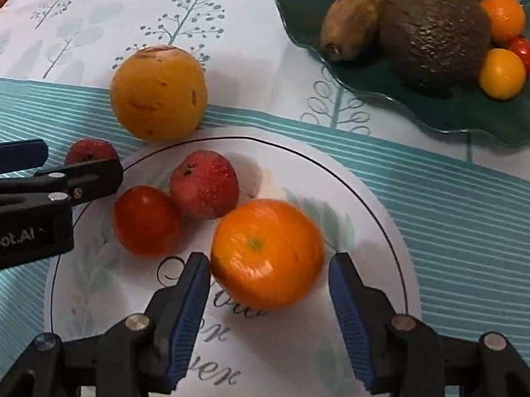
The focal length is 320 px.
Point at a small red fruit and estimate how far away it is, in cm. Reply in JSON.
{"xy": [204, 183], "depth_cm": 14.0}
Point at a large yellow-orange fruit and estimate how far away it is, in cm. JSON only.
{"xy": [157, 90], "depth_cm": 14.1}
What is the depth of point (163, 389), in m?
0.065
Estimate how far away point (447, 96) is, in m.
0.159
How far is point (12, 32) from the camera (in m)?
0.297
